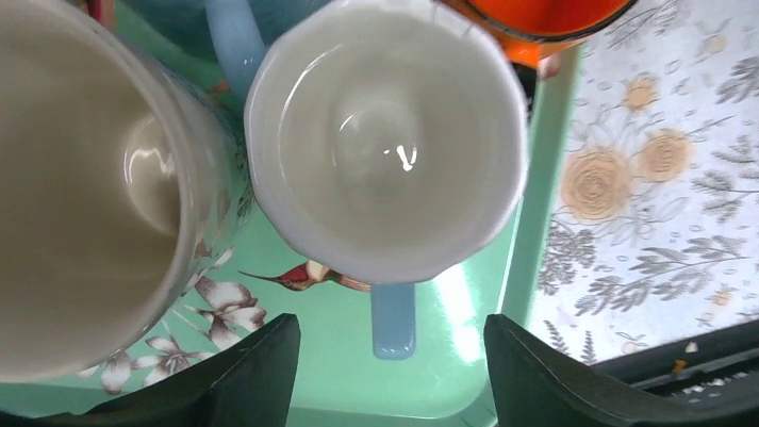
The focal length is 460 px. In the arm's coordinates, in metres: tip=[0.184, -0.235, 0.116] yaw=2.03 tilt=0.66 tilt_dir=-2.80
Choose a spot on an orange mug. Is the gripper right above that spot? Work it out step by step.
Orange mug: at (535, 27)
Going straight down, the gripper lands at: (392, 308)
Gap right in the picture ≈ 0.050 m
Gap up in the picture ≈ 0.095 m
Picture right, in the arm's axes = (cos(yaw), sin(yaw)) = (cos(2.03), sin(2.03)) = (-0.443, 0.896)
Picture up, in the arm's axes = (-sin(yaw), cos(yaw)) = (-0.896, -0.443)
Move = gap right × picture right + gap up × picture up = 0.050 × (-0.443, 0.896) + 0.095 × (-0.896, -0.443) = (-0.107, 0.003) m
New position = tip + move = (0.184, -0.235) + (-0.107, 0.003) = (0.077, -0.232) m
Distance to move = √((-0.107)² + 0.003²) = 0.107 m
Lined up (within 0.02 m)? 0.107 ≥ 0.02, so no
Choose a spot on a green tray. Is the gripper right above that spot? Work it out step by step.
Green tray: at (413, 404)
Going straight down, the gripper lands at: (392, 308)
Gap right in the picture ≈ 0.020 m
Gap up in the picture ≈ -0.092 m
Picture right, in the arm's axes = (cos(yaw), sin(yaw)) = (cos(2.03), sin(2.03)) = (-0.443, 0.896)
Picture up, in the arm's axes = (-sin(yaw), cos(yaw)) = (-0.896, -0.443)
Move = gap right × picture right + gap up × picture up = 0.020 × (-0.443, 0.896) + (-0.092) × (-0.896, -0.443) = (0.074, 0.059) m
New position = tip + move = (0.184, -0.235) + (0.074, 0.059) = (0.258, -0.176) m
Distance to move = √(0.074² + 0.059²) = 0.095 m
Lined up (within 0.02 m)? 0.095 ≥ 0.02, so no
